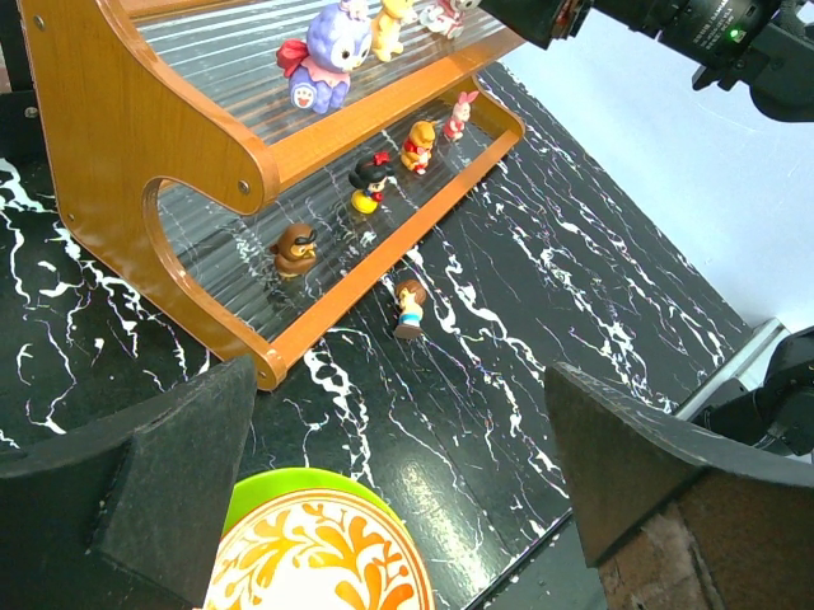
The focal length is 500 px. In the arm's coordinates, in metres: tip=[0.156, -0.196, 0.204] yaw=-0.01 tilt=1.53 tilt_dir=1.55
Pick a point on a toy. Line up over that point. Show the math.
Toy: at (295, 248)
Spot straight below the gripper: (297, 501)
Offset right in the picture: about -0.027 m
Offset up in the picture: about 0.167 m
Picture right, in the arm's axes = (cos(yaw), sin(yaw)) = (cos(-0.01), sin(-0.01)) = (1.000, -0.010)
Picture up, in the arm's axes = (-sin(yaw), cos(yaw)) = (0.010, 1.000)
Move = offset right * picture right + offset up * picture up = -0.027 * (1.000, -0.010) + 0.167 * (0.010, 1.000) = (-0.025, 0.167) m
Goal = tip + move = (0.156, -0.196) + (-0.025, 0.167) = (0.131, -0.029) m
Distance to move = sqrt((-0.025)^2 + 0.167^2) = 0.169 m
Lined up already (within 0.02 m)? 0.169 >= 0.02, so no
